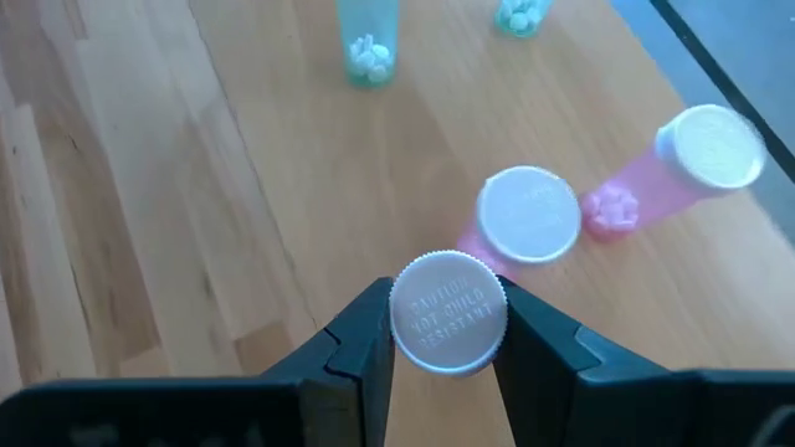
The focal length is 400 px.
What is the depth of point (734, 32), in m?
1.435
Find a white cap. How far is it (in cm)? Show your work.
Location: (449, 302)
Edges: (447, 251), (447, 374)
Span in pixels = 374 - 251 = 123 px
Actual span ≈ 2.6 cm
Depth = focal length × actual span / span in pixels = 400 × 2.6 / 123 = 8.5 cm
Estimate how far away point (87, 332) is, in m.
0.279
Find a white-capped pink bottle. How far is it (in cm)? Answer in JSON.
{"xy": [702, 162], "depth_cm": 11.0}
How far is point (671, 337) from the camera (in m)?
0.158
